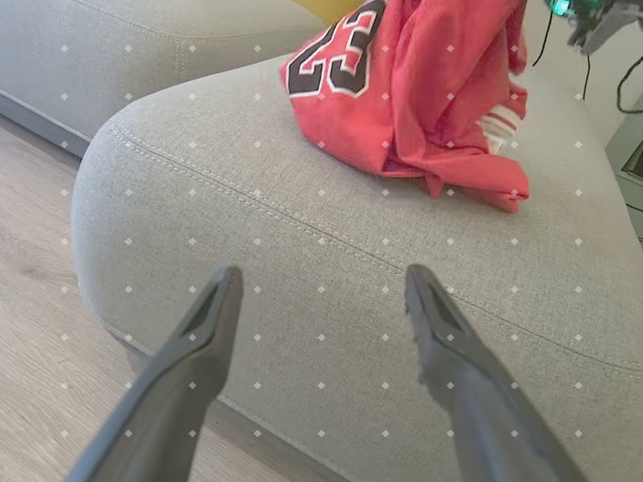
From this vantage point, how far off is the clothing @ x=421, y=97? 0.284 m.
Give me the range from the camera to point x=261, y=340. 0.339 m.
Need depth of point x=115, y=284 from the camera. 0.394 m.
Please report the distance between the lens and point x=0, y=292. 0.582 m.
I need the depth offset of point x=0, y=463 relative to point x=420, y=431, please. 0.117 m.
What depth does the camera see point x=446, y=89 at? 0.278 m.
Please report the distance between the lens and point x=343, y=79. 0.304 m.
